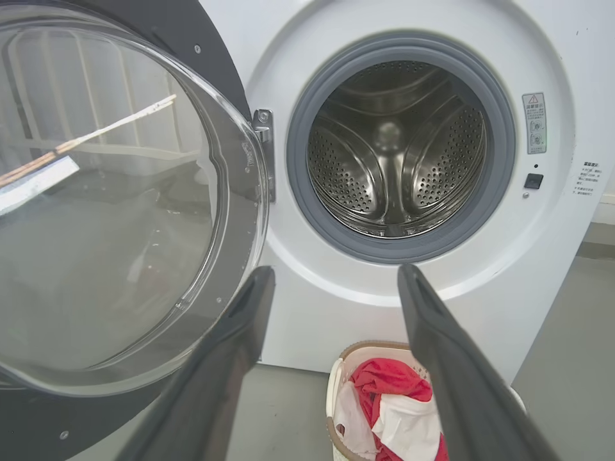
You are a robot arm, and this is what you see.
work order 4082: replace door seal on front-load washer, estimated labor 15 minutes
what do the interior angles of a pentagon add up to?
the interior angles of a pentagon add up to 540 degrees.
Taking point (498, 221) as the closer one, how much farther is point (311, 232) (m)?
0.087 meters
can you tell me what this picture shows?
a gripper is in front of a white front-loading washing machine with an empty metal drum, and a basket of red and white fabric sits on the floor below.
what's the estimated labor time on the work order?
15 minutes
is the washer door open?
yes, it's open
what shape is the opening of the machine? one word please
round
